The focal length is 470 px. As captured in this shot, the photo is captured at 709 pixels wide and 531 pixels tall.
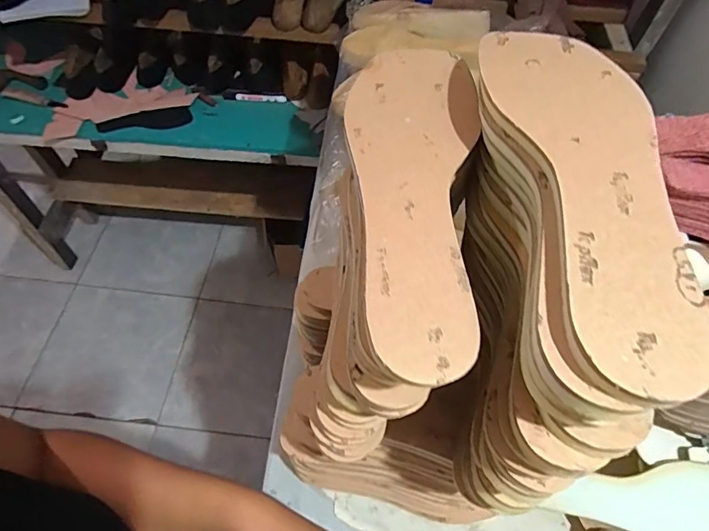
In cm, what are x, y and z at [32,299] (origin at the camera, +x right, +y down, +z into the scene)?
(-105.6, 11.2, 153.1)

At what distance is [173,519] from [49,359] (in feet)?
4.58

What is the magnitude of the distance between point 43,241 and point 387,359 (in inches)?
63.66

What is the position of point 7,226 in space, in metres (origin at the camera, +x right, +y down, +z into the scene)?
(-1.263, -0.143, 1.695)

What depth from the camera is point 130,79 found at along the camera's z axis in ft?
3.78

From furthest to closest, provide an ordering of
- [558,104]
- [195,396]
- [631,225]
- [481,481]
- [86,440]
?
[195,396], [86,440], [481,481], [558,104], [631,225]

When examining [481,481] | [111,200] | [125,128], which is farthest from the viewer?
[111,200]

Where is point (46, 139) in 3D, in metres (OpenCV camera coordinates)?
(-0.703, -0.286, 1.062)

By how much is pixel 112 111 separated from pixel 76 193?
0.49 metres

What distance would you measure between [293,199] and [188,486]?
3.726ft

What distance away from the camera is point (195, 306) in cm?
151.7

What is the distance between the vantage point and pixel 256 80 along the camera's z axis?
1.16 meters

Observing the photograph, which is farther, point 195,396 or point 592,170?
point 195,396

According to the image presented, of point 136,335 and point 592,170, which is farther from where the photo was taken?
point 136,335

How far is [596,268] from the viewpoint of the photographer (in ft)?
0.62

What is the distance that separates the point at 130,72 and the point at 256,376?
870 mm

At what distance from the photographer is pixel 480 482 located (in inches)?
12.10

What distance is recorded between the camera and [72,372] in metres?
1.41

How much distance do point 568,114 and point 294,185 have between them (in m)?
1.17

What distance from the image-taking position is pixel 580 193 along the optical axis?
212mm

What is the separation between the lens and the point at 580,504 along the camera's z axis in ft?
1.66

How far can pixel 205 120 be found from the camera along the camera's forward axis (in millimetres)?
1094

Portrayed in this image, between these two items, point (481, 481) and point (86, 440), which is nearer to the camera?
point (481, 481)
